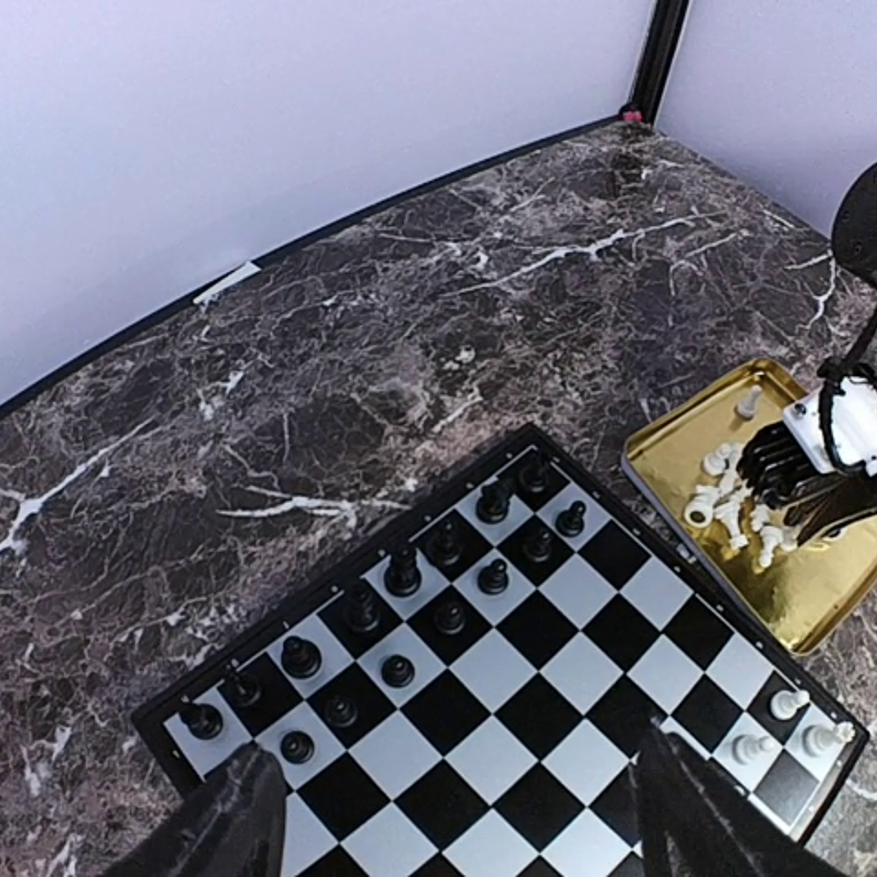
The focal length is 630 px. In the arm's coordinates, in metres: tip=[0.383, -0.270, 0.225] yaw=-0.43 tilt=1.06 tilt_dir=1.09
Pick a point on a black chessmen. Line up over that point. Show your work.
Black chessmen: pixel (302, 656)
Where the gripper would land: (421, 816)
Error right in the picture ≈ -0.056 m
Error up in the picture ≈ 0.070 m
Picture right, in the arm's axes = (cos(yaw), sin(yaw)) = (cos(-0.43), sin(-0.43)) = (0.909, -0.417)
Picture up, in the arm's axes = (-sin(yaw), cos(yaw)) = (0.417, 0.909)
Move = error right × picture right + error up × picture up = -0.056 × (0.909, -0.417) + 0.070 × (0.417, 0.909) = (-0.022, 0.087) m
Goal = tip + move = (0.383, -0.270) + (-0.022, 0.087) = (0.361, -0.183) m
Distance to move = √((-0.022)² + 0.087²) = 0.090 m
Lined up already (within 0.02 m)? 0.090 ≥ 0.02, so no
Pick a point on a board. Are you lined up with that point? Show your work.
Board: pixel (485, 766)
Where the gripper would land: (421, 816)
Error right in the picture ≈ 0.029 m
Error up in the picture ≈ 0.024 m
Picture right, in the arm's axes = (cos(yaw), sin(yaw)) = (cos(-0.43), sin(-0.43)) = (0.909, -0.417)
Picture up, in the arm's axes = (-sin(yaw), cos(yaw)) = (0.417, 0.909)
Move = error right × picture right + error up × picture up = 0.029 × (0.909, -0.417) + 0.024 × (0.417, 0.909) = (0.036, 0.010) m
Goal = tip + move = (0.383, -0.270) + (0.036, 0.010) = (0.419, -0.260) m
Distance to move = √(0.036² + 0.010²) = 0.037 m
Lined up (within 0.02 m)? 0.037 ≥ 0.02, so no
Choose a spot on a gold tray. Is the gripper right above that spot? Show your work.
Gold tray: pixel (813, 585)
Where the gripper would land: (421, 816)
Error right in the picture ≈ 0.244 m
Error up in the picture ≈ 0.118 m
Picture right, in the arm's axes = (cos(yaw), sin(yaw)) = (cos(-0.43), sin(-0.43)) = (0.909, -0.417)
Picture up, in the arm's axes = (-sin(yaw), cos(yaw)) = (0.417, 0.909)
Move = error right × picture right + error up × picture up = 0.244 × (0.909, -0.417) + 0.118 × (0.417, 0.909) = (0.271, 0.006) m
Goal = tip + move = (0.383, -0.270) + (0.271, 0.006) = (0.654, -0.264) m
Distance to move = √(0.271² + 0.006²) = 0.271 m
Lined up (within 0.02 m)? 0.271 ≥ 0.02, so no
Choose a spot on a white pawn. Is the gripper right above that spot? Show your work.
White pawn: pixel (788, 702)
Where the gripper would land: (421, 816)
Error right in the picture ≈ 0.192 m
Error up in the picture ≈ 0.042 m
Picture right, in the arm's axes = (cos(yaw), sin(yaw)) = (cos(-0.43), sin(-0.43)) = (0.909, -0.417)
Picture up, in the arm's axes = (-sin(yaw), cos(yaw)) = (0.417, 0.909)
Move = error right × picture right + error up × picture up = 0.192 × (0.909, -0.417) + 0.042 × (0.417, 0.909) = (0.192, -0.042) m
Goal = tip + move = (0.383, -0.270) + (0.192, -0.042) = (0.575, -0.312) m
Distance to move = √(0.192² + (-0.042)²) = 0.197 m
Lined up (within 0.02 m)? 0.197 ≥ 0.02, so no
